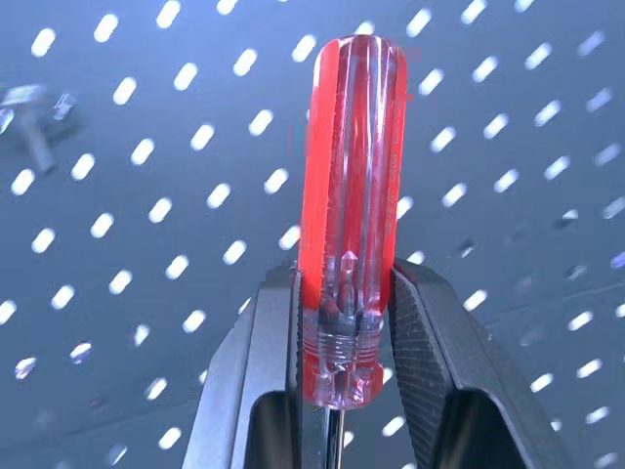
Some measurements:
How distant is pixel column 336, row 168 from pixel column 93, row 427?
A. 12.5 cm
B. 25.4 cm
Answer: A.
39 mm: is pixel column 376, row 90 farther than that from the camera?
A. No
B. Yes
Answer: B.
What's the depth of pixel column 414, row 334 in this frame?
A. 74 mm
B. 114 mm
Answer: A.
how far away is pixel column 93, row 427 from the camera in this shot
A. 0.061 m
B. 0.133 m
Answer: B.
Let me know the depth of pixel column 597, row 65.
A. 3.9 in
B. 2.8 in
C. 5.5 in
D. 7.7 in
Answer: C.
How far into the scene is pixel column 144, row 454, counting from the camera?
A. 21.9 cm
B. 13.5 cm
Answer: B.
